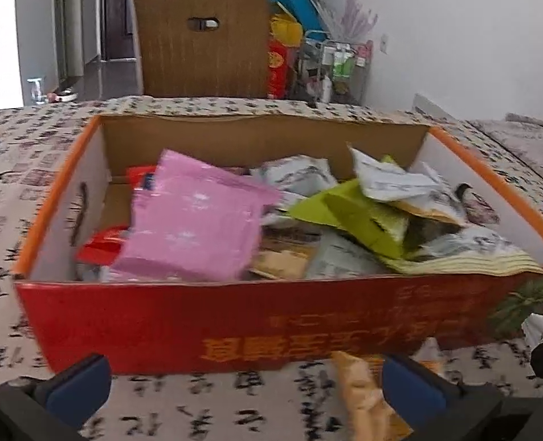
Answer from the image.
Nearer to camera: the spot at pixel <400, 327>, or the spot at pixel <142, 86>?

spot at pixel <400, 327>

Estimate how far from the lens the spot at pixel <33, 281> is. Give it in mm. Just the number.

167

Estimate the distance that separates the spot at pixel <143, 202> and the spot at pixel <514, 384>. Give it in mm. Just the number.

258

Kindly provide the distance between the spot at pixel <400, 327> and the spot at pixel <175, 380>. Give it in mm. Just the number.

125

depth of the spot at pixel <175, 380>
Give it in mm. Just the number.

213

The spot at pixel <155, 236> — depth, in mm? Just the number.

209

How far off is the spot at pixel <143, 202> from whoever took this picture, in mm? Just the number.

239

